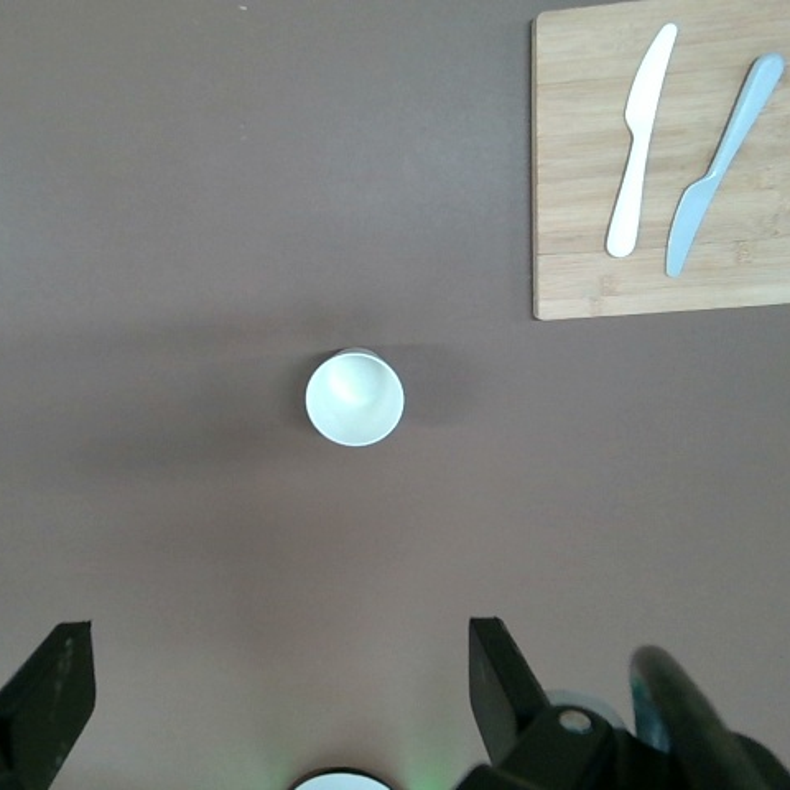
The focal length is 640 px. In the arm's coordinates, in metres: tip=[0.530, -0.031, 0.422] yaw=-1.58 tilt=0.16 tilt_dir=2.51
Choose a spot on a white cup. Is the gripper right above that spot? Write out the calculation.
White cup: pixel (354, 395)
Where the gripper would land: (348, 354)
Error right in the picture: about 0.006 m
Error up in the picture: about -0.036 m
Picture right, in the arm's axes = (cos(yaw), sin(yaw)) = (cos(-1.58), sin(-1.58)) = (-0.009, -1.000)
Picture up, in the arm's axes = (-sin(yaw), cos(yaw)) = (1.000, -0.009)
Move = error right * picture right + error up * picture up = 0.006 * (-0.009, -1.000) + (-0.036) * (1.000, -0.009) = (-0.036, -0.006) m
New position = tip + move = (0.530, -0.031) + (-0.036, -0.006) = (0.494, -0.037) m
Length of the move = sqrt((-0.036)^2 + (-0.006)^2) = 0.036 m
Lined up (within 0.02 m)? 0.036 >= 0.02, so no
